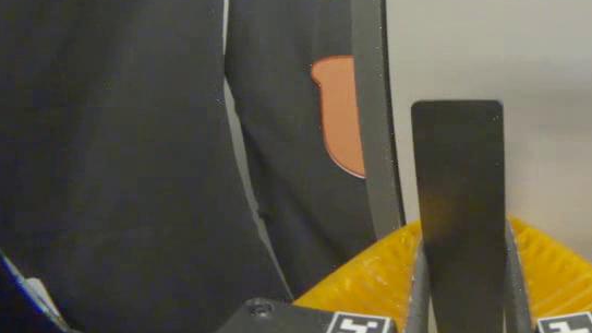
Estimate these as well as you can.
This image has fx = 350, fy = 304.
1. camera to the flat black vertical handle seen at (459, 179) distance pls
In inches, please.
4.4
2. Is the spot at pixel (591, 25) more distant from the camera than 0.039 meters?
yes
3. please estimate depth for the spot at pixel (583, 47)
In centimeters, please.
9.5
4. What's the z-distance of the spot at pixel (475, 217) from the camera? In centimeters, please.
11.3
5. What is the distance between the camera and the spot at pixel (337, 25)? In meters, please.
0.780
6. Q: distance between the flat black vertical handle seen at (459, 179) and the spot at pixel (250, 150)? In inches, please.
37.3
